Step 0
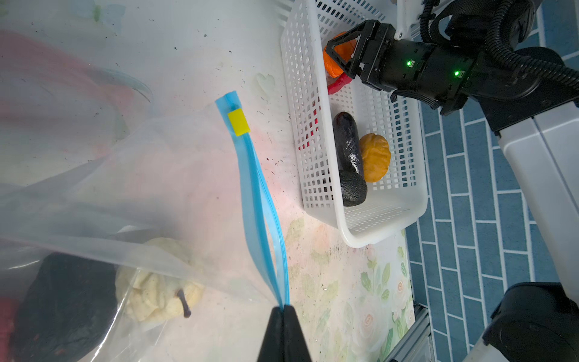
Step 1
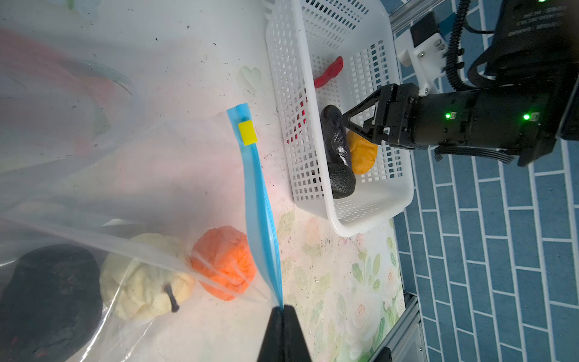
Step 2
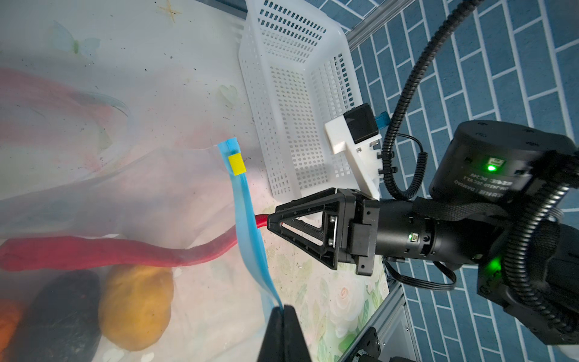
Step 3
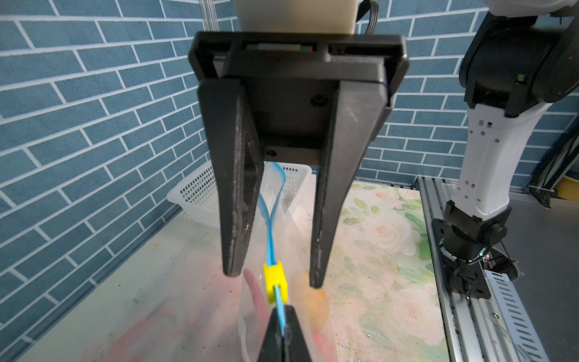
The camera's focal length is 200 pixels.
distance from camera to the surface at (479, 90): 26.8 centimeters
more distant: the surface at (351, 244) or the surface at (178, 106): the surface at (178, 106)
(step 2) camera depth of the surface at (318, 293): 43.9 centimeters
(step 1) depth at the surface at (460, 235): 51.7 centimeters
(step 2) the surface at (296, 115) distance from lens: 46.4 centimeters
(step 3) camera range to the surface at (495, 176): 30.4 centimeters
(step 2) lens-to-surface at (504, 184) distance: 13.4 centimeters
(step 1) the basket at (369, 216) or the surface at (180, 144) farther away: the basket at (369, 216)
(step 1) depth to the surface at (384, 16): 35.7 centimeters
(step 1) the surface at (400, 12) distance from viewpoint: 50.1 centimeters
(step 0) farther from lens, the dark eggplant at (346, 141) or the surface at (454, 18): the dark eggplant at (346, 141)
